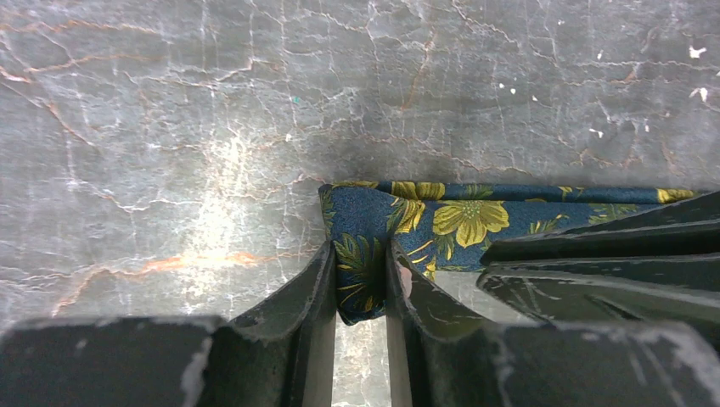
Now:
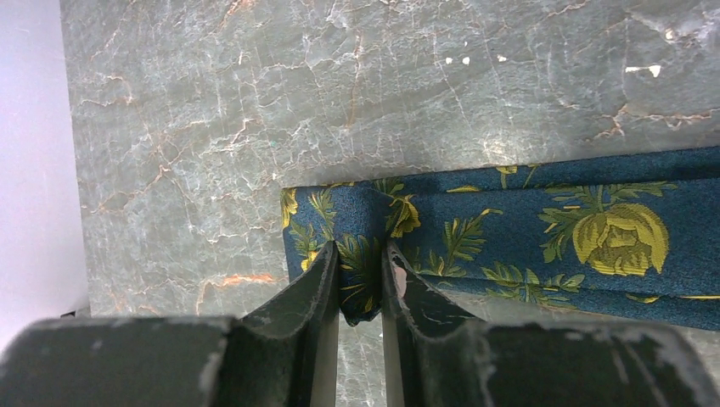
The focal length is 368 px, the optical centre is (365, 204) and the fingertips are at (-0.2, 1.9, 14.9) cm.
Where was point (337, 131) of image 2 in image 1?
[389, 110]
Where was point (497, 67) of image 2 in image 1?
[531, 103]
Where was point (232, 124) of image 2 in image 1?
[225, 56]
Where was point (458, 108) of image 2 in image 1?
[500, 122]
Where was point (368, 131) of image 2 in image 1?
[423, 120]
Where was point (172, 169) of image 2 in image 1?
[40, 81]
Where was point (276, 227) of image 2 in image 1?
[276, 198]
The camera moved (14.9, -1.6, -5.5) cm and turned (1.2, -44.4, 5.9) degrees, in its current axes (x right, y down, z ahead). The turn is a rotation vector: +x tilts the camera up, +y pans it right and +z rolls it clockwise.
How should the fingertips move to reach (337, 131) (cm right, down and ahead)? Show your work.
Same point in image 1: (389, 110)
Lens distortion: small
Corrected for the turn = (389, 110) rotated by (-1.2, 44.4, -5.9) degrees = (755, 53)
Parallax in x = 755 - 337 = 418 px
Pixels from centre = 755 - 365 = 390 px
Depth = (focal length * move right - pixels from centre * move ahead) / parallax = (368 * 14.9 - 390 * (-5.5)) / 418 = (5483.2 - (-2145)) / 418 = 7628.2 / 418 = 18.2 cm
Right of the camera = (x - centre x) * depth / focal length = (337 - 365) * 18.2 / 368 = -1.4 cm
Down from the camera = (y - centre y) * depth / focal length = (131 - 204) * 18.2 / 368 = -3.6 cm
Offset = (right, down, depth) - fingertips = (-1.4, -3.6, 18.2) - (-0.2, 1.9, 14.9) = (-1.2, -5.5, 3.3) cm
Between the fingers? no
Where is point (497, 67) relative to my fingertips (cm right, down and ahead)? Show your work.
Same point in image 1: (531, 103)
Lens distortion: small
Corrected for the turn = (531, 103) rotated by (-1.2, 44.4, -5.9) degrees = (1247, -95)
Parallax in x = 1247 - 497 = 750 px
Pixels from centre = 1247 - 365 = 882 px
Depth = (focal length * move right - pixels from centre * move ahead) / parallax = (368 * 14.9 - 882 * (-5.5)) / 750 = (5483.2 - (-4851)) / 750 = 10334.2 / 750 = 13.8 cm
Right of the camera = (x - centre x) * depth / focal length = (497 - 365) * 13.8 / 368 = 5.0 cm
Down from the camera = (y - centre y) * depth / focal length = (67 - 204) * 13.8 / 368 = -5.1 cm
Offset = (right, down, depth) - fingertips = (5.0, -5.1, 13.8) - (-0.2, 1.9, 14.9) = (5.2, -7.0, -1.1) cm
Between the fingers? no
